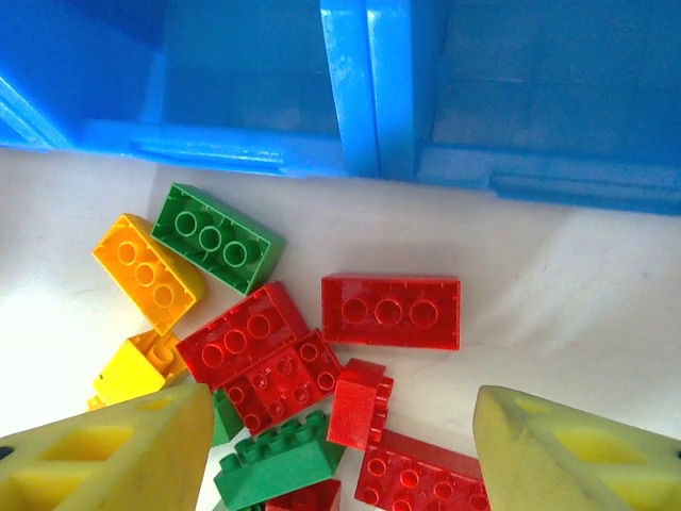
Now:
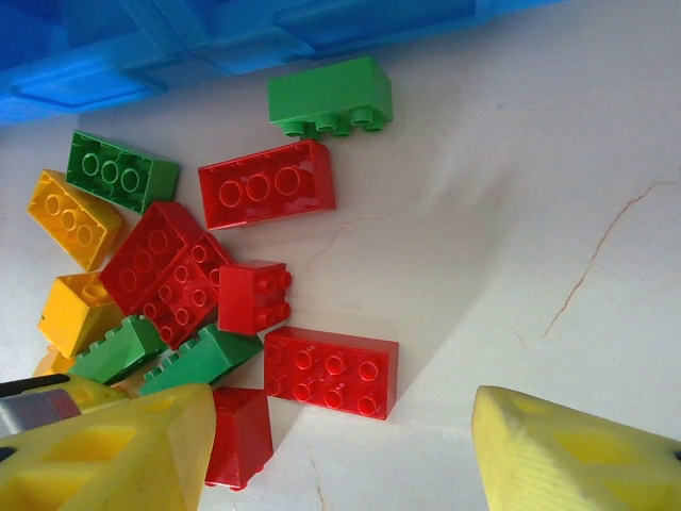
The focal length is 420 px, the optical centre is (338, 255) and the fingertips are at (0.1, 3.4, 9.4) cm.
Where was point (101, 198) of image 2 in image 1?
[192, 263]
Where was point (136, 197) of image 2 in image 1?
[240, 273]
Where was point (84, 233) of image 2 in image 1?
[164, 294]
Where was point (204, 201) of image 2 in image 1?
[324, 311]
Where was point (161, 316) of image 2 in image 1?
[247, 402]
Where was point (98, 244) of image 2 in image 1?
[182, 311]
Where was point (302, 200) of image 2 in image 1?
[436, 335]
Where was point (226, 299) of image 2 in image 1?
[342, 412]
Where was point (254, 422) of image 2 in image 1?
out of view
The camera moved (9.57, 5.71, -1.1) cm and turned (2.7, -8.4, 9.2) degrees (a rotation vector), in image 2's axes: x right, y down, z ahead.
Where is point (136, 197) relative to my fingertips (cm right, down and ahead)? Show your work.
Match in image 1: (240, 273)
Lens distortion: small
Corrected for the turn = (240, 273) rotated by (-2.7, 8.4, -9.2) degrees = (308, 303)
Shift in x = 308 - 136 = 172 px
Pixels from centre = 308 - 338 = -30 px
Depth = (focal length * move right - pixels from centre * move ahead) / shift = (420 * 9.57 - (-30) * (-1.1)) / 172 = (4019.4 - 33) / 172 = 3986.4 / 172 = 23.2 cm
Right of the camera = (x - centre x) * depth / focal length = (136 - 338) * 23.2 / 420 = -11.2 cm
Down from the camera = (y - centre y) * depth / focal length = (197 - 255) * 23.2 / 420 = -3.2 cm
From the fingertips = (right, down, depth) - fingertips = (-11.2, -3.2, 23.2) - (0.1, 3.4, 9.4) = (-11.3, -6.6, 13.8) cm
Between the fingers? no
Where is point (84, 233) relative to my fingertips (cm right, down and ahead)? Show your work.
Match in image 1: (164, 294)
Lens distortion: small
Corrected for the turn = (164, 294) rotated by (-2.7, 8.4, -9.2) degrees = (241, 333)
Shift in x = 241 - 84 = 157 px
Pixels from centre = 241 - 338 = -97 px
Depth = (focal length * move right - pixels from centre * move ahead) / shift = (420 * 9.57 - (-97) * (-1.1)) / 157 = (4019.4 - 106.7) / 157 = 3912.7 / 157 = 24.9 cm
Right of the camera = (x - centre x) * depth / focal length = (84 - 338) * 24.9 / 420 = -15.1 cm
Down from the camera = (y - centre y) * depth / focal length = (233 - 255) * 24.9 / 420 = -1.3 cm
From the fingertips = (right, down, depth) - fingertips = (-15.1, -1.3, 24.9) - (0.1, 3.4, 9.4) = (-15.2, -4.7, 15.5) cm
Between the fingers? no
